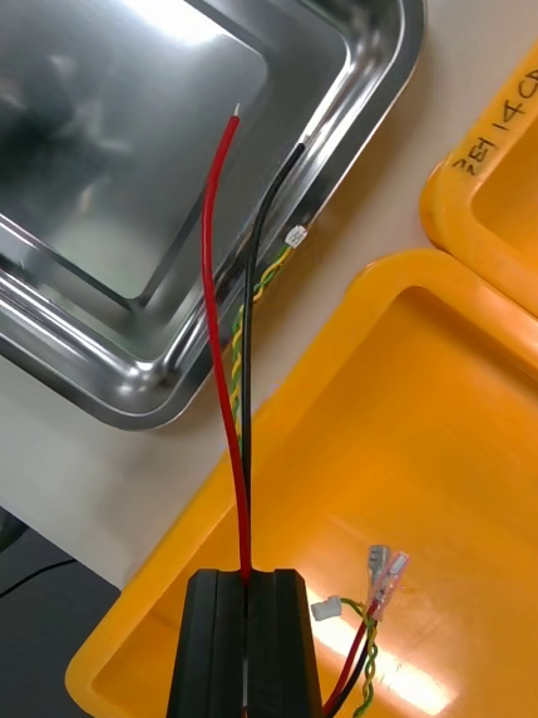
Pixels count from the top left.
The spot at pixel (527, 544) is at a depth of 11.5 inches.
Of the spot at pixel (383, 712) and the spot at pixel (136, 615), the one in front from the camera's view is the spot at pixel (136, 615).
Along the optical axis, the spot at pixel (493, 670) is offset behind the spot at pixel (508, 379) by 2.0 inches.
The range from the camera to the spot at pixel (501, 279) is 7.5 inches.
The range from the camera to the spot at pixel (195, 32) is 9.2 inches.
